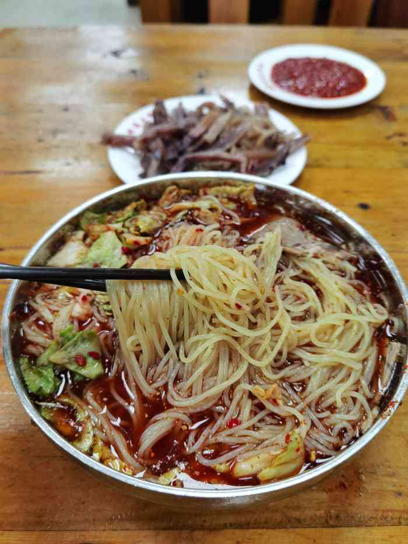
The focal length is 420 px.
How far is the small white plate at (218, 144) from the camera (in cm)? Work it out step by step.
Opposite edges: (109, 143), (305, 144)
Physical size ≈ 20.3 cm
Size in pixels = √((305 − 109)² + (144 − 143)²) = 196 px
Distance from the camera = focal length × physical size / size in pixels = 420 × 20.3 / 196 = 43.5 cm
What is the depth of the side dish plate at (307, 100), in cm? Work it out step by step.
Opposite edges: (248, 76), (386, 77)
Physical size ≈ 17.6 cm
Size in pixels = √((386 − 248)² + (77 − 76)²) = 138 px
Distance from the camera = focal length × physical size / size in pixels = 420 × 17.6 / 138 = 53.6 cm
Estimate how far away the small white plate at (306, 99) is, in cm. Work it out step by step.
Opposite edges: (248, 68), (386, 83)
Physical size ≈ 17.8 cm
Size in pixels = √((386 − 248)² + (83 − 68)²) = 139 px
Distance from the camera = focal length × physical size / size in pixels = 420 × 17.8 / 139 = 53.8 cm
